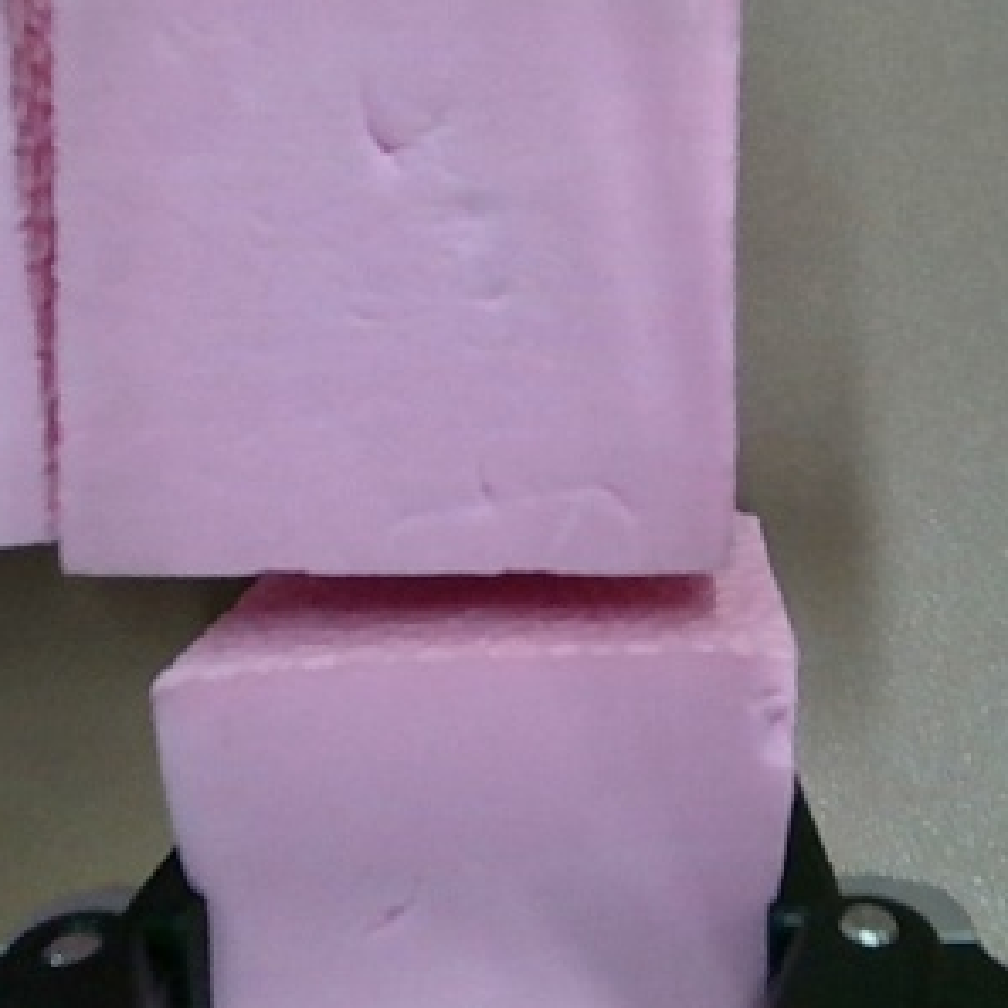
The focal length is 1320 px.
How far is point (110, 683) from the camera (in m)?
0.183
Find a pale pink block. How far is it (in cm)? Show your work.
Pixel: (483, 809)
Opposite edges: (200, 889), (786, 817)
Size in pixels = √((786 - 200)² + (889 - 817)²) = 590 px
Physical size ≈ 5.5 cm
Distance from the camera = focal length × physical size / size in pixels = 1320 × 5.5 / 590 = 12.3 cm
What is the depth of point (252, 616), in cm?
13.1
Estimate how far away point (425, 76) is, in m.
0.117
